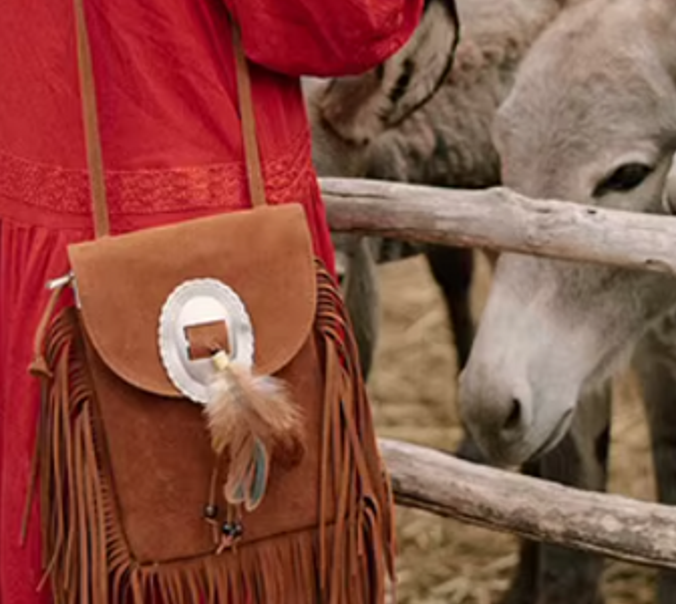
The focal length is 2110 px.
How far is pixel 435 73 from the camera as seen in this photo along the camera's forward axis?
3.21 meters

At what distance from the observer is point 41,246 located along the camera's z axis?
7.84 ft

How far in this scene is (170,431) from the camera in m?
2.33

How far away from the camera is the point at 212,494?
236 centimetres

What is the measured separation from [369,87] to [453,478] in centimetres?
70

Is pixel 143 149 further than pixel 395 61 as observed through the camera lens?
No

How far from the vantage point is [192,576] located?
236cm

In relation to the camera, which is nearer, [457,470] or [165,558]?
[165,558]

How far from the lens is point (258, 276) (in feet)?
7.66

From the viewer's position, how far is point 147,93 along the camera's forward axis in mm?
2311

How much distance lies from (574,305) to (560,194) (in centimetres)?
18

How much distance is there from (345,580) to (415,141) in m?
1.35

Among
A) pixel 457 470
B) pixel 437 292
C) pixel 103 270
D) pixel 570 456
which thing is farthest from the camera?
pixel 437 292

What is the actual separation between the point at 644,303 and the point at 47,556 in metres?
1.34

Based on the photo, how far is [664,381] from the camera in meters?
3.75

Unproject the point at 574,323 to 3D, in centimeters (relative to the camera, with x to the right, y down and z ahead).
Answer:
(37, 3, 330)

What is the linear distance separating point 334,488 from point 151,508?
0.71 ft

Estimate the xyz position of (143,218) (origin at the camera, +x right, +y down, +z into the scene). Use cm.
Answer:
(-22, -9, 235)

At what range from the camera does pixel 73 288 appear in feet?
7.63

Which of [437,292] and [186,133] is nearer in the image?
[186,133]

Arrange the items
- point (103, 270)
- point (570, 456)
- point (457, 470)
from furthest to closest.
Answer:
1. point (570, 456)
2. point (457, 470)
3. point (103, 270)

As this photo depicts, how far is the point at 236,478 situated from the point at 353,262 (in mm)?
1363

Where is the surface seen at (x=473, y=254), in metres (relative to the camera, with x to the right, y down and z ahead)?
(0.31, -0.11, 4.80)
